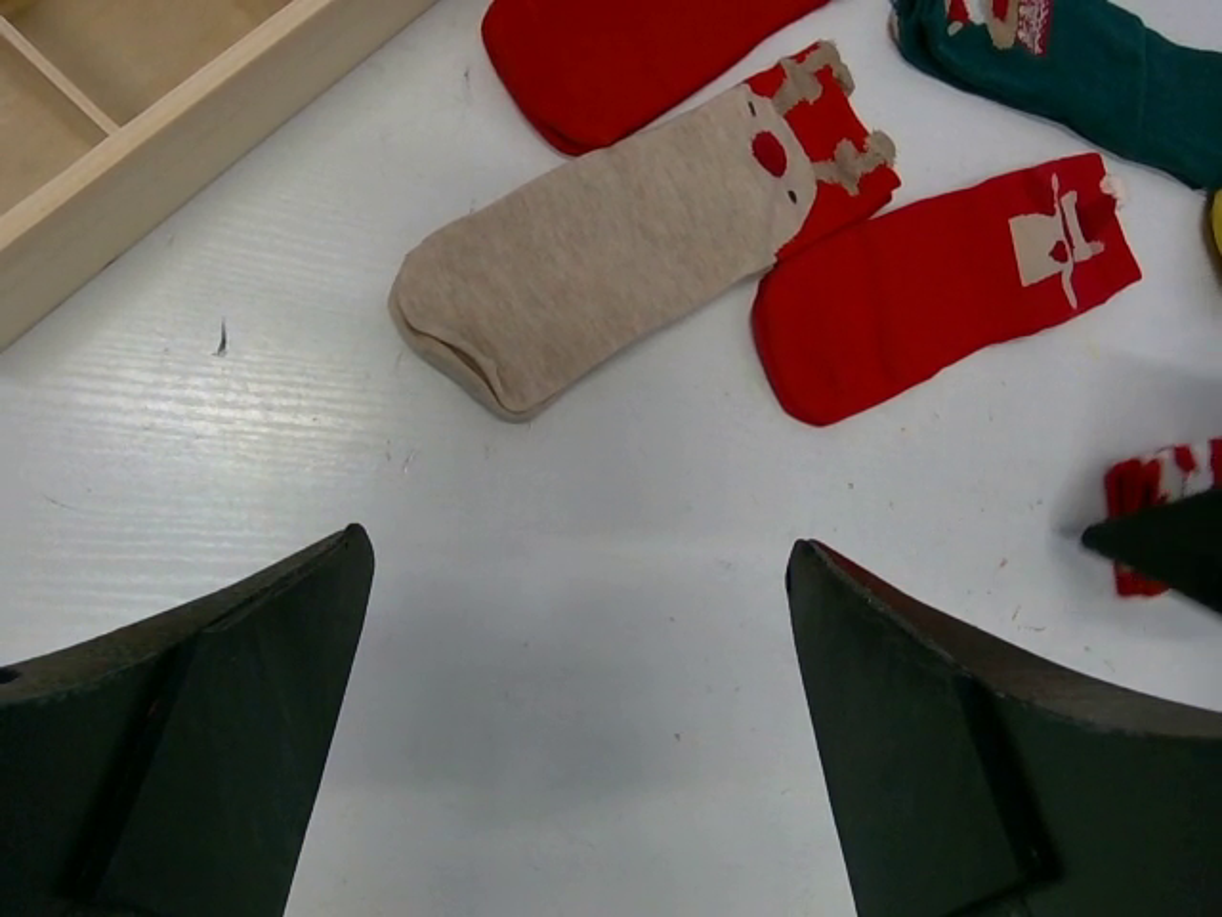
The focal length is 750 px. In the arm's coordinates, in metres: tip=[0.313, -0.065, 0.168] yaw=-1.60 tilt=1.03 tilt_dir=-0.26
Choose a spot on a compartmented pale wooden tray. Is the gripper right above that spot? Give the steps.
Compartmented pale wooden tray: pixel (107, 81)
Spot straight below the gripper: (455, 544)
Error right in the picture: about -0.128 m
Error up in the picture: about 0.160 m
Picture right, in the arm's axes = (cos(yaw), sin(yaw)) = (cos(-1.60), sin(-1.60)) = (-0.029, -1.000)
Picture up, in the arm's axes = (-sin(yaw), cos(yaw)) = (1.000, -0.029)
Move = error right * picture right + error up * picture up = -0.128 * (-0.029, -1.000) + 0.160 * (1.000, -0.029) = (0.164, 0.123) m
New position = tip + move = (0.313, -0.065) + (0.164, 0.123) = (0.477, 0.058) m
Distance to move = sqrt(0.164^2 + 0.123^2) = 0.205 m
Lined up (within 0.02 m)? 0.205 >= 0.02, so no
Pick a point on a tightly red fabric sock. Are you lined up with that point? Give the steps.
Tightly red fabric sock: pixel (1156, 478)
Spot straight below the gripper: (455, 544)
Error right in the picture: about 0.378 m
Error up in the picture: about 0.038 m
Picture right, in the arm's axes = (cos(yaw), sin(yaw)) = (cos(-1.60), sin(-1.60)) = (-0.029, -1.000)
Picture up, in the arm's axes = (-sin(yaw), cos(yaw)) = (1.000, -0.029)
Move = error right * picture right + error up * picture up = 0.378 * (-0.029, -1.000) + 0.038 * (1.000, -0.029) = (0.027, -0.379) m
New position = tip + move = (0.313, -0.065) + (0.027, -0.379) = (0.340, -0.444) m
Distance to move = sqrt(0.027^2 + (-0.379)^2) = 0.380 m
Lined up (within 0.02 m)? 0.380 >= 0.02, so no
